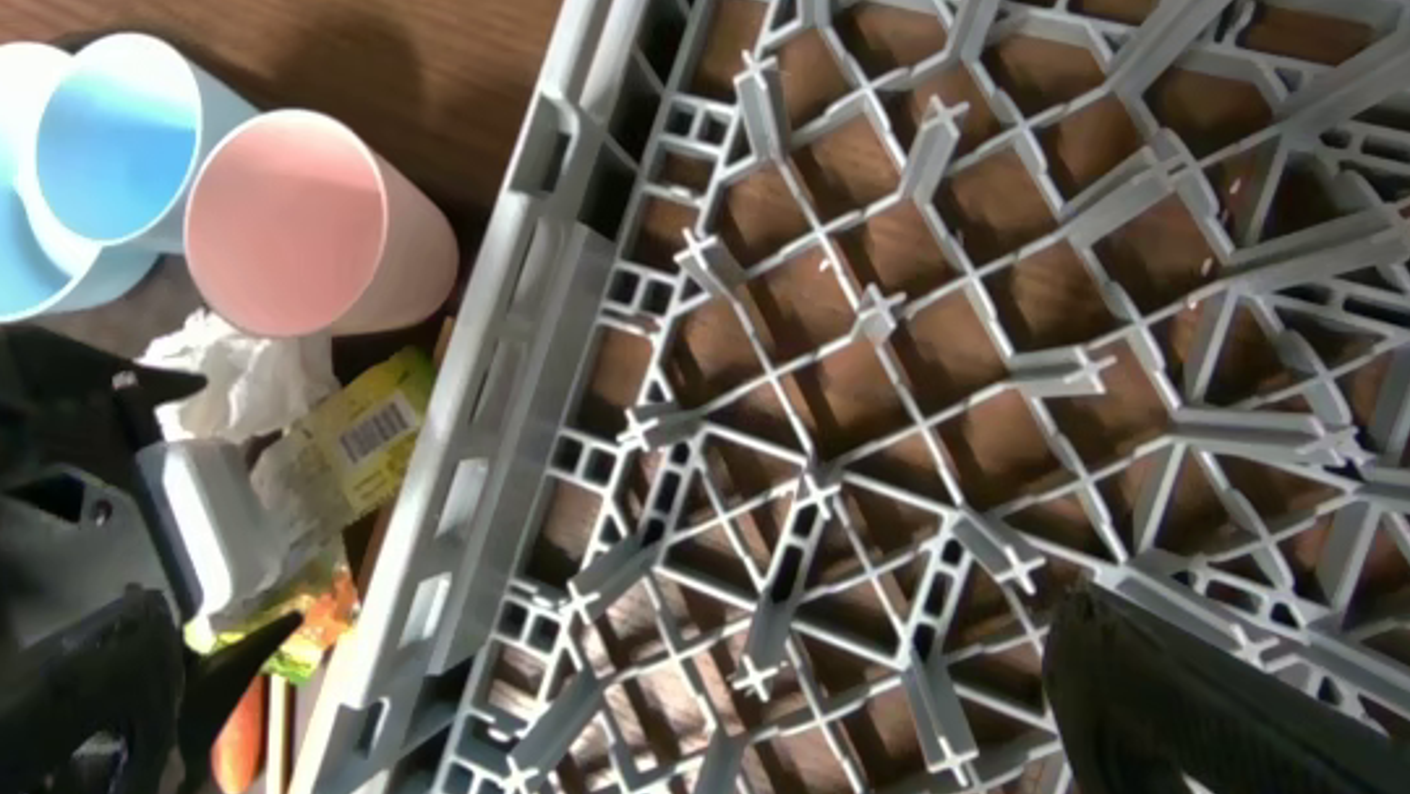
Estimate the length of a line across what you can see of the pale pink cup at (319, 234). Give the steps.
True size ≈ 7.4 cm
Endpoints: (232, 322), (389, 165)
Size in the image = sqrt((389 - 232)^2 + (322 - 165)^2) = 222 px
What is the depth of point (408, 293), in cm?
31.6
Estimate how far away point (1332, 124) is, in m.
0.262
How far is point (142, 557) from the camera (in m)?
0.201
